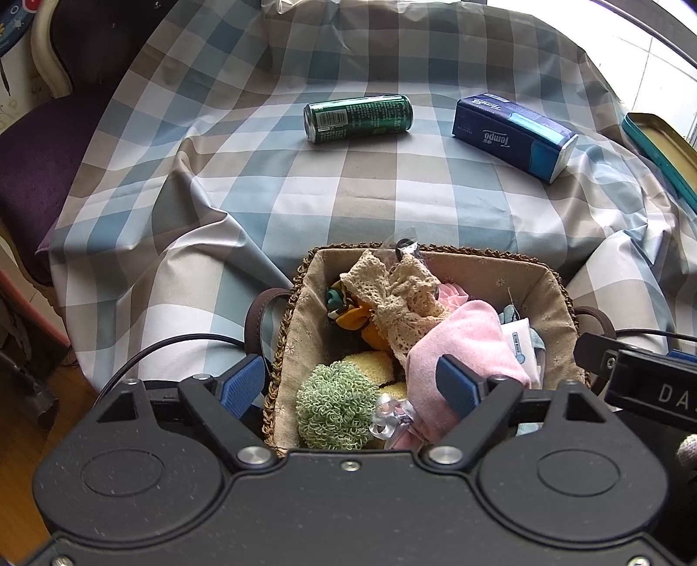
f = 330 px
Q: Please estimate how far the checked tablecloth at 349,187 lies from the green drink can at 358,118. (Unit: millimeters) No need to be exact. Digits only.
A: 121
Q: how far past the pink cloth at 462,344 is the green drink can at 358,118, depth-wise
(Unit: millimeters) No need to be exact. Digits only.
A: 203
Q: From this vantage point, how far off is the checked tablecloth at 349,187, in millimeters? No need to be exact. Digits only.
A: 345
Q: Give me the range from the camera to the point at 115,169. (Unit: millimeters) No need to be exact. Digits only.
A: 422
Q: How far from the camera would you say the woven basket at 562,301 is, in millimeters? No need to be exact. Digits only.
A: 245
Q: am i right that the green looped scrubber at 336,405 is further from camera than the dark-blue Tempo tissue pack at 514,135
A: No.
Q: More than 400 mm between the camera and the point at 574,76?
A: Yes.
